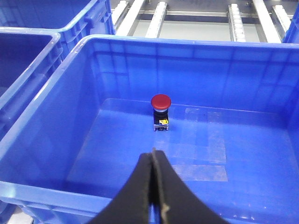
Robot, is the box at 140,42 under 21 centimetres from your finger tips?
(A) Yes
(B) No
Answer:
(B) No
